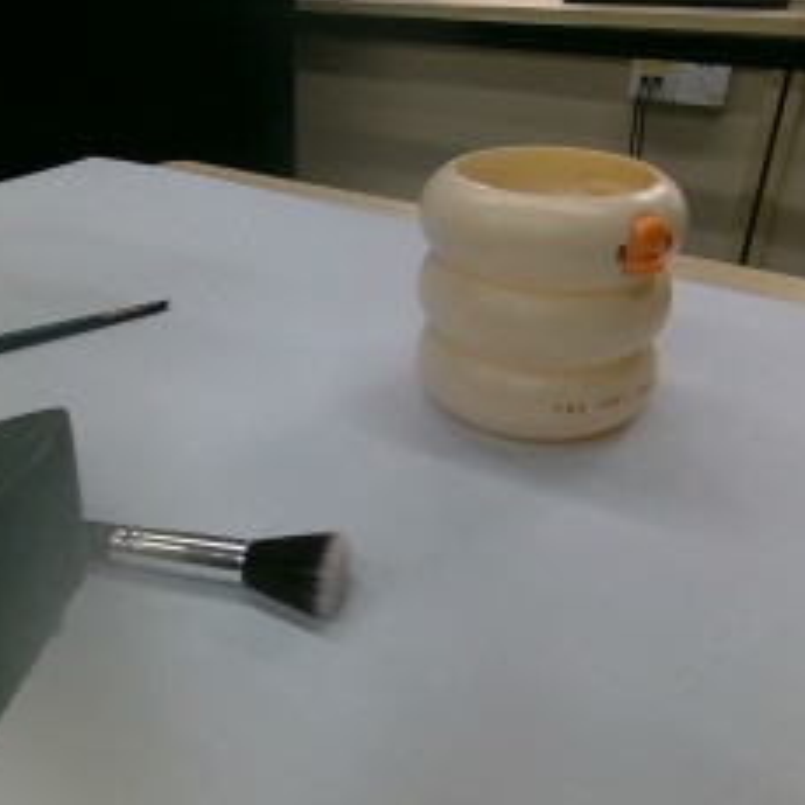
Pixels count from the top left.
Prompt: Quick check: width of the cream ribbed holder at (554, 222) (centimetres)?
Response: Best guess: 9.7 cm.

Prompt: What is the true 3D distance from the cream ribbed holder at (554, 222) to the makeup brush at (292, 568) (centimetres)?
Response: The distance is about 14.3 cm.

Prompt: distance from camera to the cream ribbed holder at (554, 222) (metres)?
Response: About 0.259 m from the camera.

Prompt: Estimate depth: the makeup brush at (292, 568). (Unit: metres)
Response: About 0.225 m.

